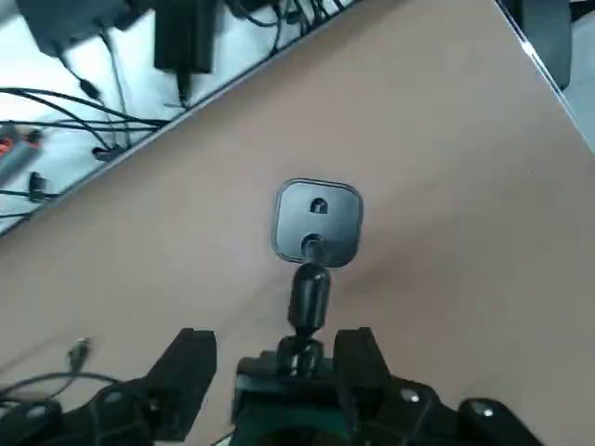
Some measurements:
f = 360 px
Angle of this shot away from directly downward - 3 degrees
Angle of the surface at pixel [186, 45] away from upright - 72 degrees
